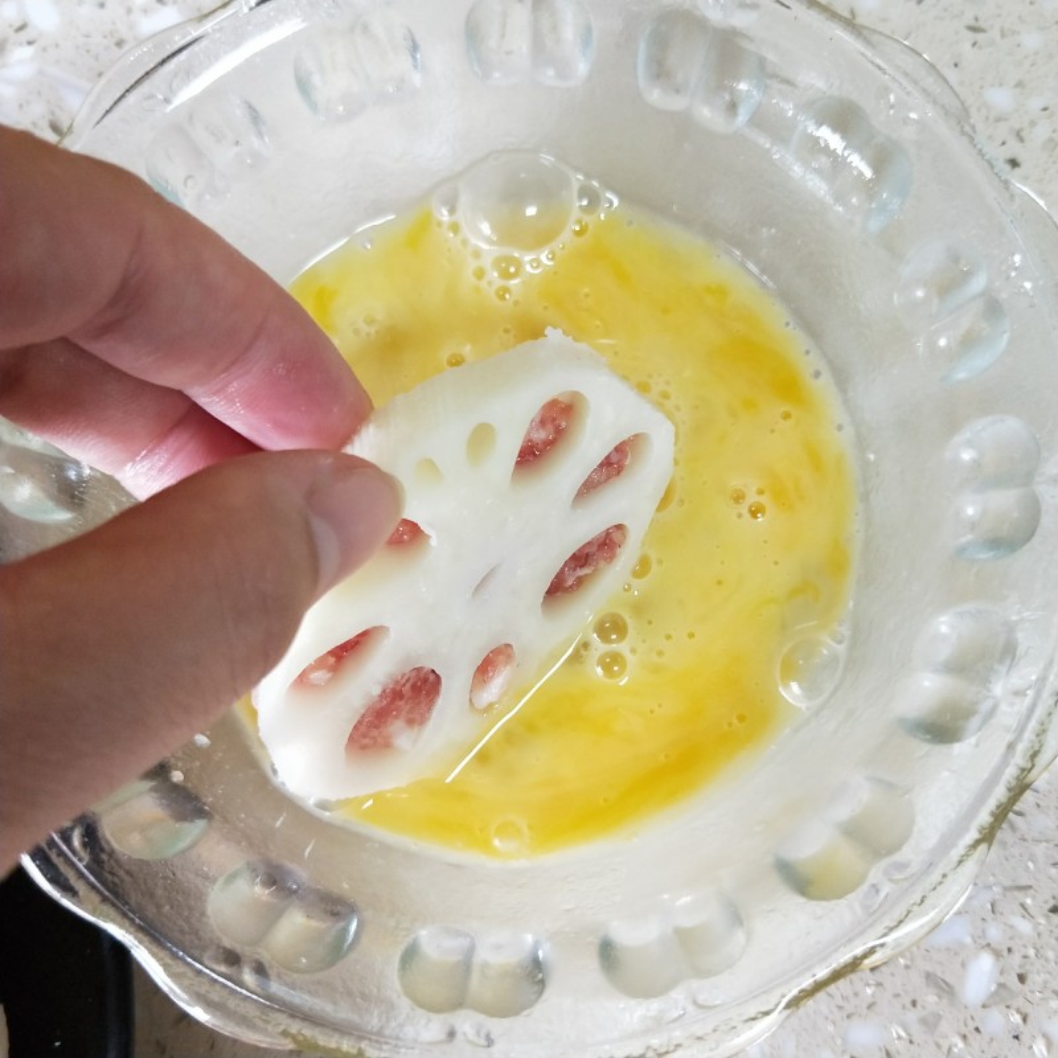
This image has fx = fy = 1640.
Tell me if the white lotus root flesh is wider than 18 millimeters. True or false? true
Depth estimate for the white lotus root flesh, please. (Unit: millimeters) about 234 millimeters
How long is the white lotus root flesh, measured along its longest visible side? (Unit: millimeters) about 76 millimeters
